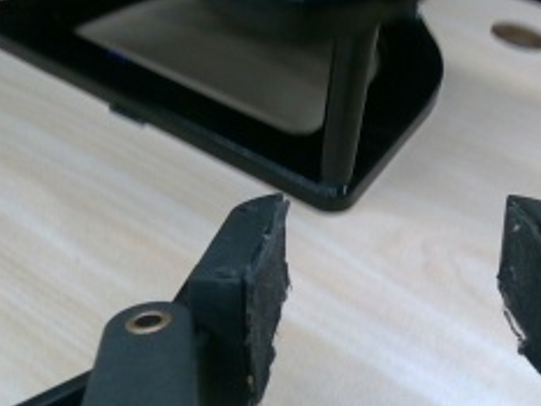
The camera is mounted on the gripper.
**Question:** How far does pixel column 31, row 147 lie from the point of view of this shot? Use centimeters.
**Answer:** ~26.7 centimeters

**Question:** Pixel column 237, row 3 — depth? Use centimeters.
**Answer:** ~17.6 centimeters

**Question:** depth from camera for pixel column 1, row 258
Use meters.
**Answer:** ~0.219 meters

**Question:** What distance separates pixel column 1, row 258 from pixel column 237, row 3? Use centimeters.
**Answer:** ~13.8 centimeters

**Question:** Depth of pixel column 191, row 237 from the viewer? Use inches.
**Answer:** ~8.9 inches

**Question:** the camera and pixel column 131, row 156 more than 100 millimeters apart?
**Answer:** yes

